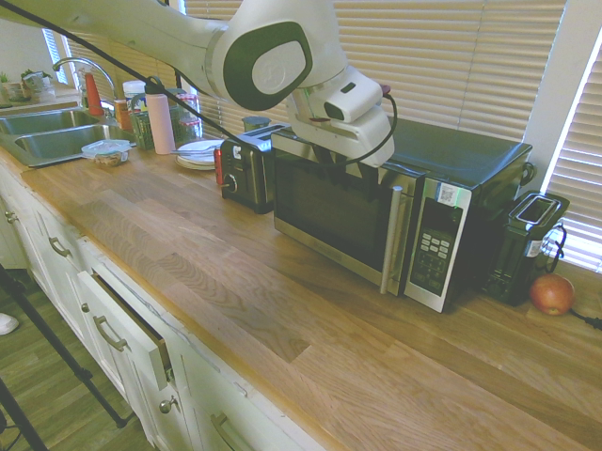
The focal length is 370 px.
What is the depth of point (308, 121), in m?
0.573
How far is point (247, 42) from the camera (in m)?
0.381
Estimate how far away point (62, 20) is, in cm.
31.4
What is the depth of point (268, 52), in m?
0.389
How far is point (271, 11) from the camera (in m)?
0.394
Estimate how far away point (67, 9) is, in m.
0.307
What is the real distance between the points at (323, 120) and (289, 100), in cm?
9.0
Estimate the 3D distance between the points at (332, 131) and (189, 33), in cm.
22.2
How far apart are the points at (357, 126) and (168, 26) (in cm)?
25.4
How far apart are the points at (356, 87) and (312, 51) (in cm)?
7.1
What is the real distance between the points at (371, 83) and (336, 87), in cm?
4.4
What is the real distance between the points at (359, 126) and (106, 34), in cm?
30.2
